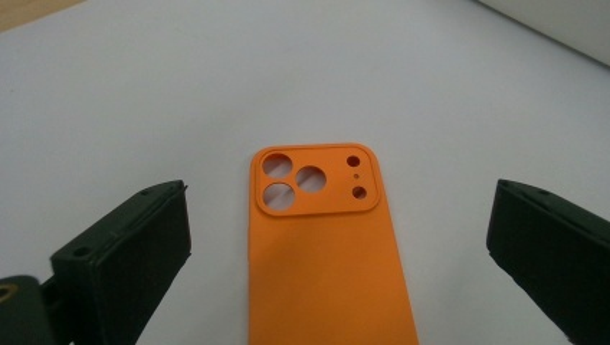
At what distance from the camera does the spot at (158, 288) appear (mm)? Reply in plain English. 76 mm, roughly.
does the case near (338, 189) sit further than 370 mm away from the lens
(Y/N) N.
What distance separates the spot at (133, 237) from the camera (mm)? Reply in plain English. Depth: 66 mm.
